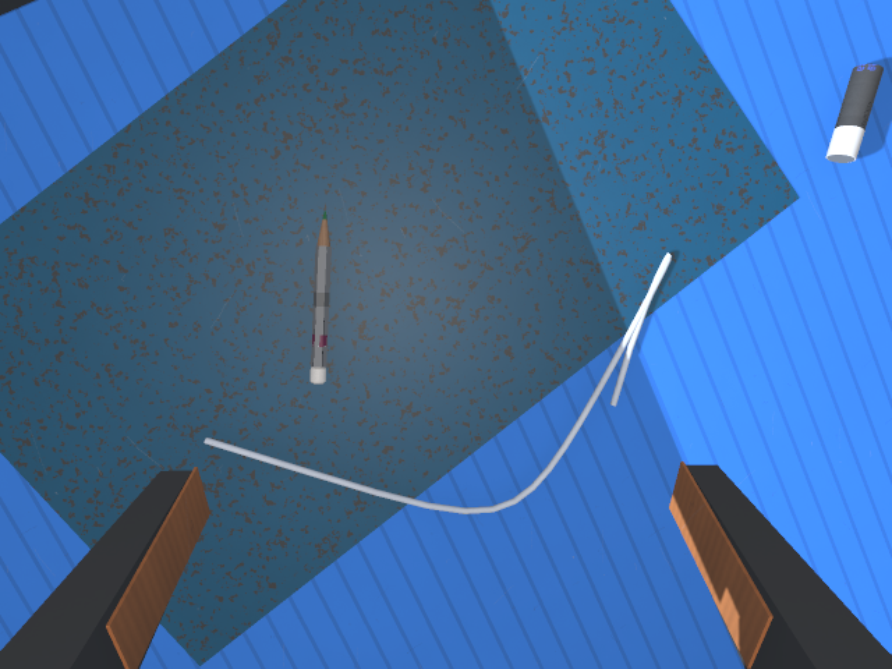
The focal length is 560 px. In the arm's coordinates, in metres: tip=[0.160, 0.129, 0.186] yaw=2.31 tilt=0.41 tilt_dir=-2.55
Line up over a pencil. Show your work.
Pencil: at (321, 305)
Spot straight below the gripper: (418, 364)
Error right in the image ~ -0.052 m
Error up in the image ~ 0.034 m
Image right, in the arm's axes = (cos(yaw), sin(yaw)) = (cos(2.31), sin(2.31)) = (-0.674, 0.739)
Image up, in the arm's axes = (-sin(yaw), cos(yaw)) = (-0.739, -0.674)
Move = error right * image right + error up * image up = -0.052 * (-0.674, 0.739) + 0.034 * (-0.739, -0.674) = (0.010, -0.061) m
Target = tip + move = (0.160, 0.129) + (0.010, -0.061) = (0.170, 0.068) m
Distance to move = sqrt(0.010**2 + (-0.061)**2) = 0.062 m
Lined up already (within 0.02 m)? 0.062 >= 0.02, so no
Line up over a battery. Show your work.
Battery: at (855, 113)
Spot straight below the gripper: (418, 364)
Error right in the image ~ 0.238 m
Error up in the image ~ 0.135 m
Image right, in the arm's axes = (cos(yaw), sin(yaw)) = (cos(2.31), sin(2.31)) = (-0.674, 0.739)
Image up, in the arm's axes = (-sin(yaw), cos(yaw)) = (-0.739, -0.674)
Move = error right * image right + error up * image up = 0.238 * (-0.674, 0.739) + 0.135 * (-0.739, -0.674) = (-0.260, 0.085) m
Target = tip + move = (0.160, 0.129) + (-0.260, 0.085) = (-0.100, 0.214) m
Distance to move = sqrt((-0.260)**2 + 0.085**2) = 0.274 m
Lined up already (within 0.02 m)? 0.274 >= 0.02, so no
